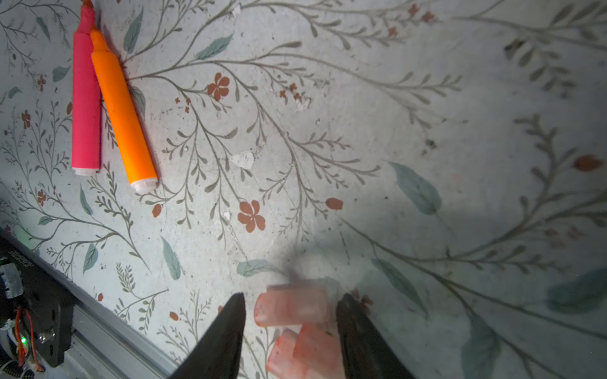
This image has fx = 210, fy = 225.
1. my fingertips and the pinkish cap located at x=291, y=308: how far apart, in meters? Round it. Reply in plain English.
The distance separating the pinkish cap located at x=291, y=308 from the fingertips is 0.01 meters.
